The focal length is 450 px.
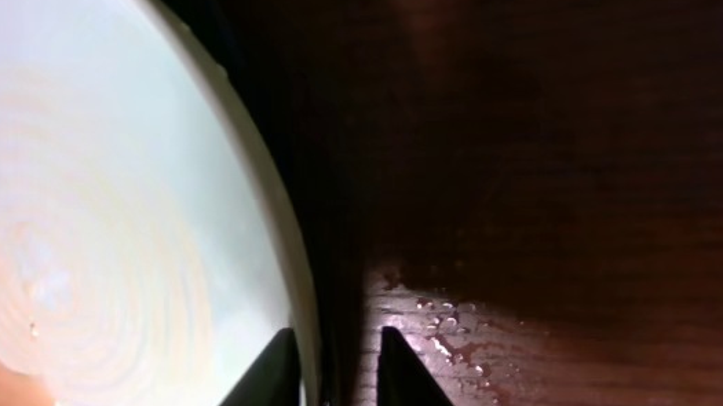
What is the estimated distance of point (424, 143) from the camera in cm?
10.4

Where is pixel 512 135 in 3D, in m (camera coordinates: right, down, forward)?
(0.033, -0.015, 0.100)

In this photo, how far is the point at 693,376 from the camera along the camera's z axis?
10.2 centimetres

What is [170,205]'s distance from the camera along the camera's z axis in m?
0.11

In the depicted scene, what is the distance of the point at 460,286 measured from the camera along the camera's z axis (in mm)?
109

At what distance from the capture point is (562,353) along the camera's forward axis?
0.11 metres

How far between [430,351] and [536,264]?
0.112 ft

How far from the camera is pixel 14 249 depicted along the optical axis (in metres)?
0.12

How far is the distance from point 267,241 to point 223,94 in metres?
0.04

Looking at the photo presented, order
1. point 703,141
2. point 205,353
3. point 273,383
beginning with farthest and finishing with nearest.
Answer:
point 205,353
point 703,141
point 273,383

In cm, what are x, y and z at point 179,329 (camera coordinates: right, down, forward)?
(-4.9, 3.4, 11.7)

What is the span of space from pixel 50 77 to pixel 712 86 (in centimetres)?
14.8

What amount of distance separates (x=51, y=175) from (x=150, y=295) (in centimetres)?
4.2

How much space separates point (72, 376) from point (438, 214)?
0.12m

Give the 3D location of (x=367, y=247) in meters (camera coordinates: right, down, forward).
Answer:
(0.001, 0.011, 0.112)

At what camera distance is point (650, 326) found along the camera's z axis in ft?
0.33

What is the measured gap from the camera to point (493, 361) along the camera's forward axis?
0.11 m

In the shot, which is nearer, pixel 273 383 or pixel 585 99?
pixel 273 383

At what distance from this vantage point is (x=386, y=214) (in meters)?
0.11

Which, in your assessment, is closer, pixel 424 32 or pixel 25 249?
pixel 424 32

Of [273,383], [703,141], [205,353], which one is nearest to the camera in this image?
[273,383]

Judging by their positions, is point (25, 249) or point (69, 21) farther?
point (25, 249)
